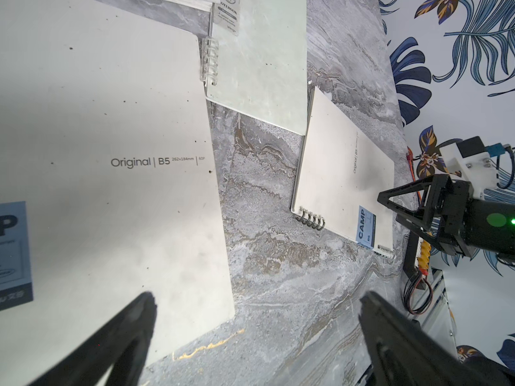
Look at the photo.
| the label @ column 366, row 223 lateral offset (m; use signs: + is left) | -0.181 |
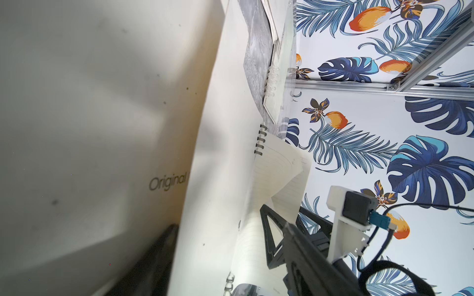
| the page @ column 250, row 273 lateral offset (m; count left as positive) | -0.026 |
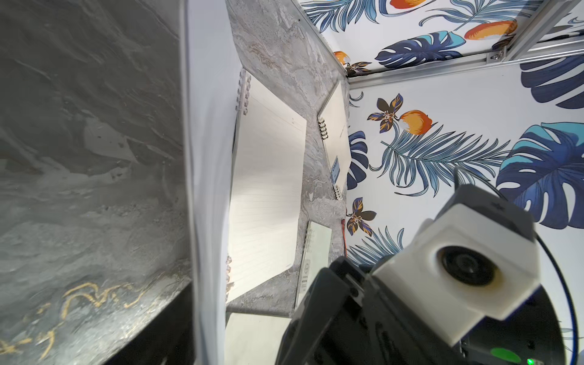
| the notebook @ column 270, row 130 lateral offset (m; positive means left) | 0.025 |
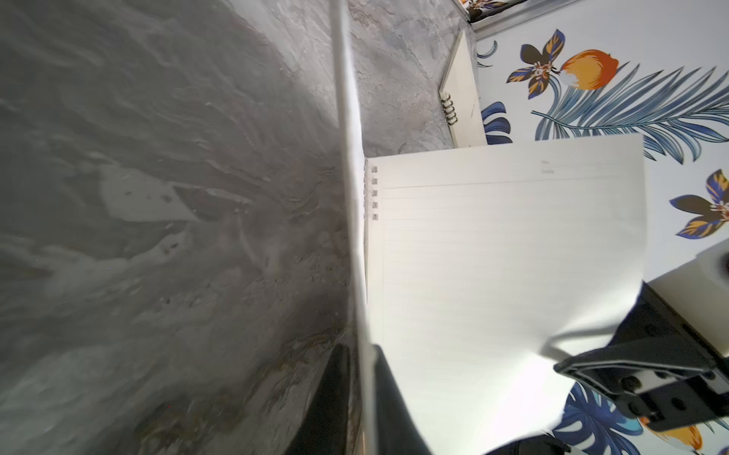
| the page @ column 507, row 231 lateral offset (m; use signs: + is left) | -0.090 |
